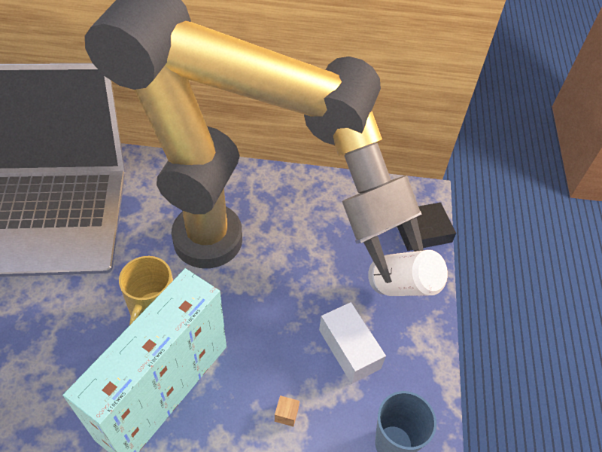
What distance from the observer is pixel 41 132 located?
1029mm

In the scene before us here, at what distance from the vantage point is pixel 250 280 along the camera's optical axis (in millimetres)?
971

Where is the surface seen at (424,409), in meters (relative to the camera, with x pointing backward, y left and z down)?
(-0.771, -0.156, 0.231)

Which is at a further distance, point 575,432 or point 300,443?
point 575,432

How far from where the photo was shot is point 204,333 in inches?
31.35

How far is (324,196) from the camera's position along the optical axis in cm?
108.0

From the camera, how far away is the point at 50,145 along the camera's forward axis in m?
1.043

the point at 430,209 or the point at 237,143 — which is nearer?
the point at 430,209

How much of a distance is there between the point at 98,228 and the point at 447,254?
0.576 metres

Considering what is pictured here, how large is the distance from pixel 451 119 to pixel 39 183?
0.738m

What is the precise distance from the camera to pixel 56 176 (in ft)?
3.484

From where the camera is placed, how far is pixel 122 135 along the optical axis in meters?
1.249

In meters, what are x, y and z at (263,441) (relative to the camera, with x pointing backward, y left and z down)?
(-0.822, 0.050, 0.289)

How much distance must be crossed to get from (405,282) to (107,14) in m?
0.505

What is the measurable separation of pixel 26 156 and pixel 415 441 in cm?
77.8

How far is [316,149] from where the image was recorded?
121.9cm

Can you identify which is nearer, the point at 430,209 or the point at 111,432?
the point at 111,432
